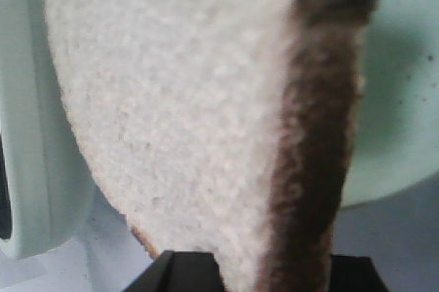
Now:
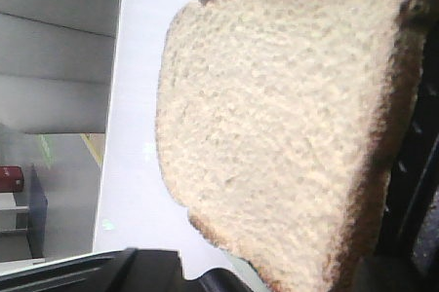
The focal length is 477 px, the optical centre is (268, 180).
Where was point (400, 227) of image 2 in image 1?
out of view
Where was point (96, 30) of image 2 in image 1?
out of view
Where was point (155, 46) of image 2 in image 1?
out of view
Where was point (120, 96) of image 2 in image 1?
out of view
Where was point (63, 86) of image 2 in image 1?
out of view
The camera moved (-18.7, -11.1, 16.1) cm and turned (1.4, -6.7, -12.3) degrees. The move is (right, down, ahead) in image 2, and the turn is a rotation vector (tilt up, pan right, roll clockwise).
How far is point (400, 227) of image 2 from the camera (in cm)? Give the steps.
Same point in image 1: out of view, so can't triangulate
Depth ≈ 14.1 cm
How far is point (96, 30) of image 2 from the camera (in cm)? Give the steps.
Same point in image 1: out of view, so can't triangulate
Depth ≈ 117.0 cm
